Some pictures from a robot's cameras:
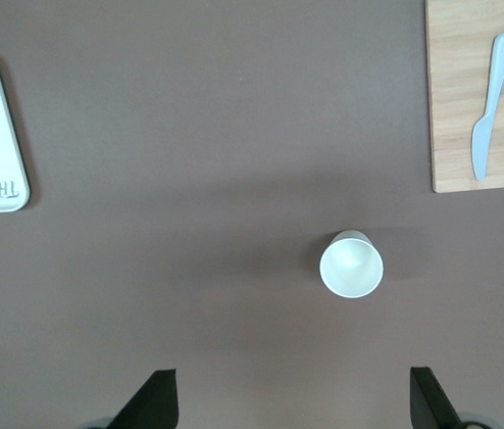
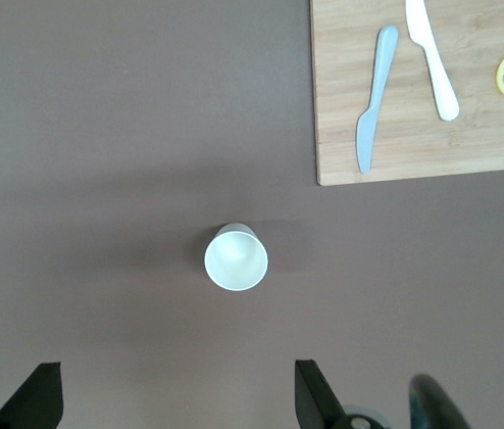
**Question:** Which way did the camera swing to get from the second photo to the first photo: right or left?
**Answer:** left

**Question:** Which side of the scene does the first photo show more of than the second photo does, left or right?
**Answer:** left

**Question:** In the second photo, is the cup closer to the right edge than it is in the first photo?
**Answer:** no

